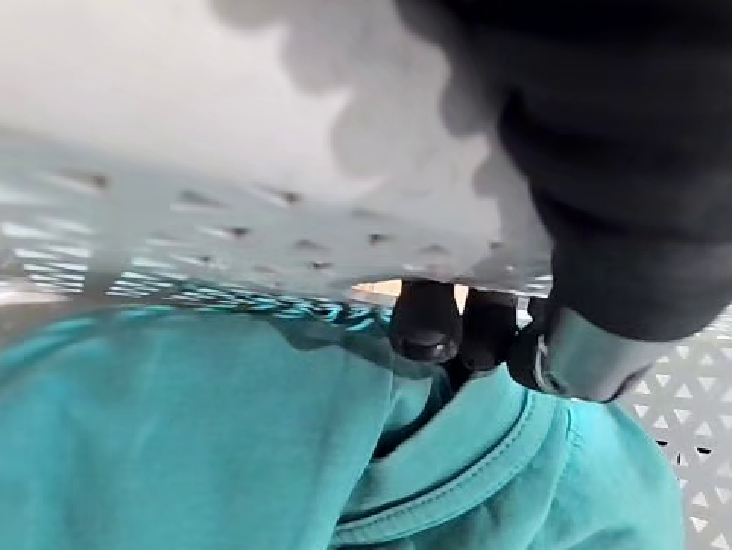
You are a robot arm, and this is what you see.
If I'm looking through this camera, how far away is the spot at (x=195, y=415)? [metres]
Relative to the camera, the spot at (x=195, y=415) sits at a depth of 0.117 metres.
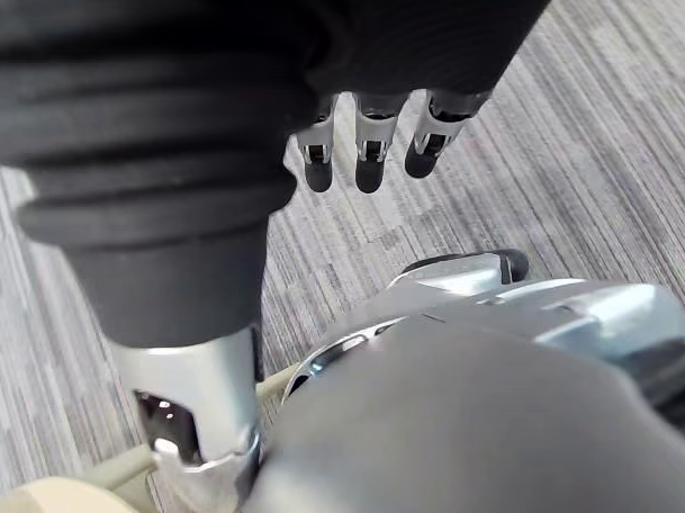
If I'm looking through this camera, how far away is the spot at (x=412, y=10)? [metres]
Relative to the camera, the spot at (x=412, y=10) sits at a depth of 0.055 metres.
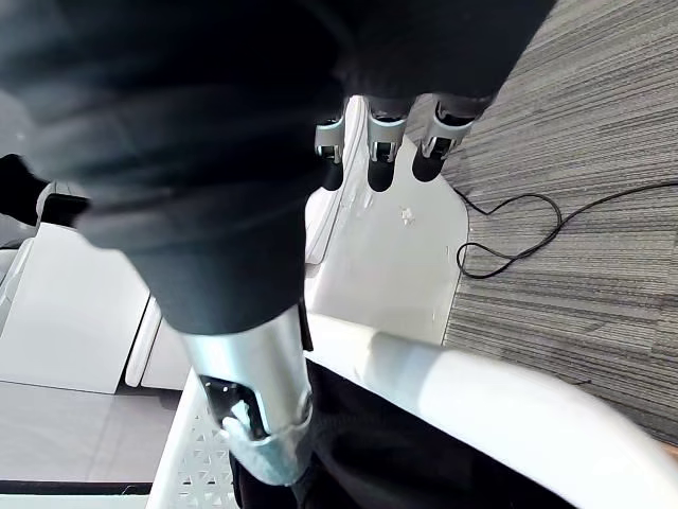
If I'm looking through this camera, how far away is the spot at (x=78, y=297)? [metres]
Relative to the camera, the spot at (x=78, y=297) sits at a depth of 0.428 metres.
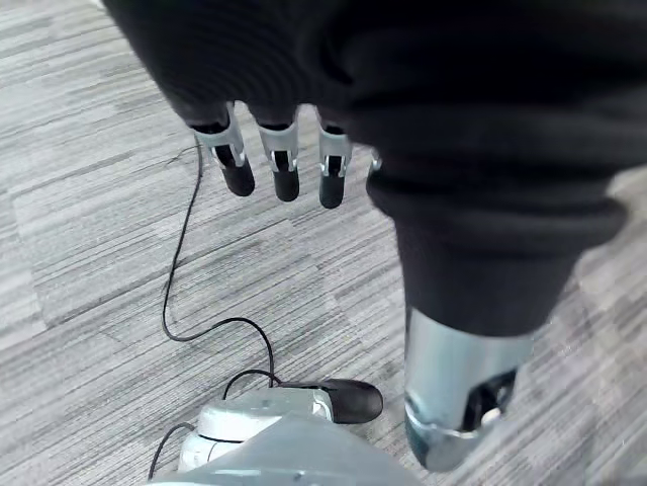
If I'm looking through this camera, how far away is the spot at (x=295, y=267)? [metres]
Relative to the camera, the spot at (x=295, y=267) sits at a depth of 0.591 metres.
